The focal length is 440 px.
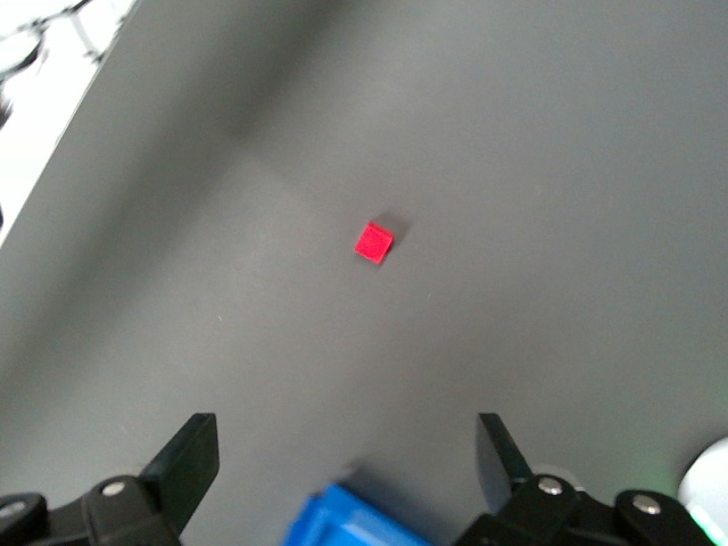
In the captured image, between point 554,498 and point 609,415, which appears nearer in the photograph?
point 554,498

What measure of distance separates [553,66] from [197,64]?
16.67 inches

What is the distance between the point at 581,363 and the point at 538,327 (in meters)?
0.079

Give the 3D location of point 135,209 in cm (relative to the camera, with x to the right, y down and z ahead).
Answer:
(-31.1, -8.8, 59.0)

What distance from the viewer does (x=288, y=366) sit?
627 millimetres

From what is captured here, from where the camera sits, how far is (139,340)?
2.100 ft

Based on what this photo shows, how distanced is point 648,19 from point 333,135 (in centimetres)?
37.3

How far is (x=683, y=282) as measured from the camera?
54.5cm

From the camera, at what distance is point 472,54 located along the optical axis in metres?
0.504

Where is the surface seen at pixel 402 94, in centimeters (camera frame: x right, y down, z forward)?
(4.2, -21.4, 52.3)

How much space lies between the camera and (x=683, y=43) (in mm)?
482

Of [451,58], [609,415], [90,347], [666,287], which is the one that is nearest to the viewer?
[451,58]

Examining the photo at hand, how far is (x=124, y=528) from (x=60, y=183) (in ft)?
2.110

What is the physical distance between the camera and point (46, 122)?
570 mm

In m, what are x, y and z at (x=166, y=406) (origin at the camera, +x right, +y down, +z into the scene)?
(-0.304, 0.200, 0.664)

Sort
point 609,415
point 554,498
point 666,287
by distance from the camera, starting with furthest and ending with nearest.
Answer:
point 609,415 > point 666,287 > point 554,498

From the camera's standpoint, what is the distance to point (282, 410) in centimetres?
64.6

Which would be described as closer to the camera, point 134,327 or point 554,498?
point 554,498

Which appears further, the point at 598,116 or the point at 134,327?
the point at 134,327

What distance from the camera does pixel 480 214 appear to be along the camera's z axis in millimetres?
550

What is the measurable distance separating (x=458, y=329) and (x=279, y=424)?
0.988 feet

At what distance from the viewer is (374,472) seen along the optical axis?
656 millimetres

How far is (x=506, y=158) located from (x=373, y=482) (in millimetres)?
498
